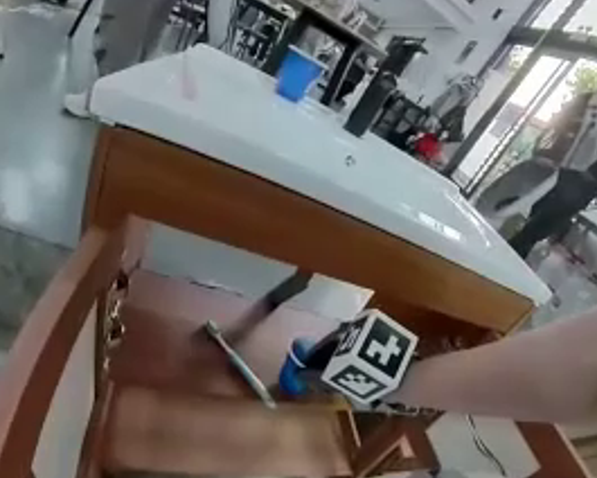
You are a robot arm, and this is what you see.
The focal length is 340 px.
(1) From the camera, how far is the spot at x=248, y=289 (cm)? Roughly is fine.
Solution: Maybe 80 centimeters.
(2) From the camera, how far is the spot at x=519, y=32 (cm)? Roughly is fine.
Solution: Maybe 401 centimeters.
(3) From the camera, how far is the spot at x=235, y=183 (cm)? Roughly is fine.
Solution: Maybe 31 centimeters.
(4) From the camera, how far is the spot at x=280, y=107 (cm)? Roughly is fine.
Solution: Maybe 52 centimeters.
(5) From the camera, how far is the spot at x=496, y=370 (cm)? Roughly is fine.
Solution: Maybe 27 centimeters.
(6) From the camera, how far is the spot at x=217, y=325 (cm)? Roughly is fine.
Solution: Maybe 60 centimeters.
